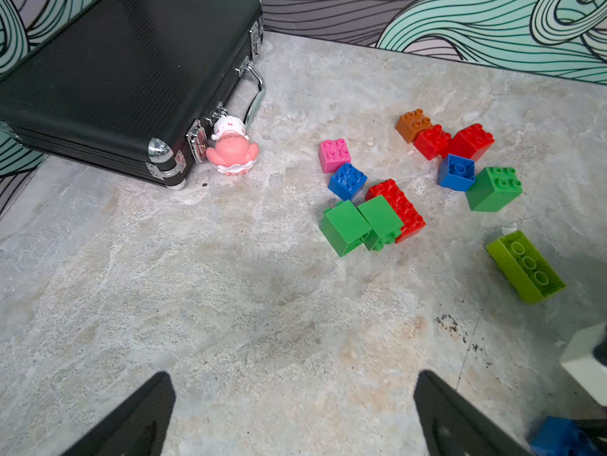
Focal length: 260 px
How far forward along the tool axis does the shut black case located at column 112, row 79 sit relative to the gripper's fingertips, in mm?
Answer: roughly 257 millimeters
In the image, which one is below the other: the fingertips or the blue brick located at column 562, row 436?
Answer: the blue brick located at column 562, row 436
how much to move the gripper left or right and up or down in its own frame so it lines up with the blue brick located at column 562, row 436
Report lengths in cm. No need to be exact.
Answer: right 21 centimeters / down 13 centimeters
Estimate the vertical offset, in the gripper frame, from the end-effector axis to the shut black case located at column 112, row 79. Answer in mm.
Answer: up 102 millimeters
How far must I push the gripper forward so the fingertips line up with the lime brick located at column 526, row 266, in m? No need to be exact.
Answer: roughly 0.15 meters
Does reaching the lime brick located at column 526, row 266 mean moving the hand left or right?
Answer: right
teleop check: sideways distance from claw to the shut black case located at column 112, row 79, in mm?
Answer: left 199 millimeters
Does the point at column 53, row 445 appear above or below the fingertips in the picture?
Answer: below
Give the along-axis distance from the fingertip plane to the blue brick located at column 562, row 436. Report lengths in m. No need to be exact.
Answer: roughly 0.05 meters
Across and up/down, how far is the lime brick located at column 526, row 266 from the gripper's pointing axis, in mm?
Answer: right 233 millimeters / down 56 millimeters
